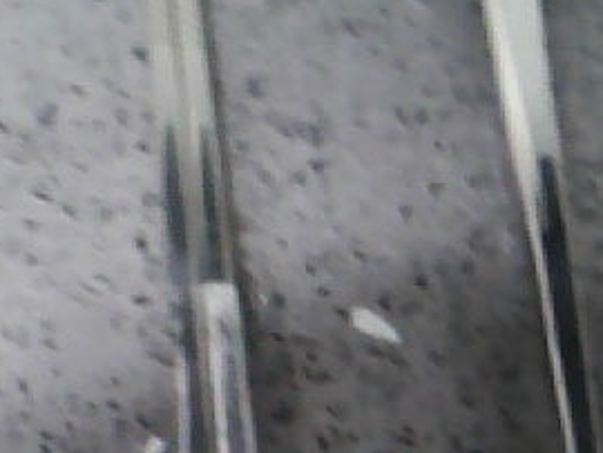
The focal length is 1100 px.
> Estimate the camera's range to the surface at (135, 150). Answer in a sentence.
In this image, the depth of the surface at (135, 150) is roughly 165 mm.
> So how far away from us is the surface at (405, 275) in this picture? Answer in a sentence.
The range from the camera to the surface at (405, 275) is 166 mm.
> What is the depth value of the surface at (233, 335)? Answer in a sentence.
In camera coordinates, the surface at (233, 335) has a depth of 164 mm.
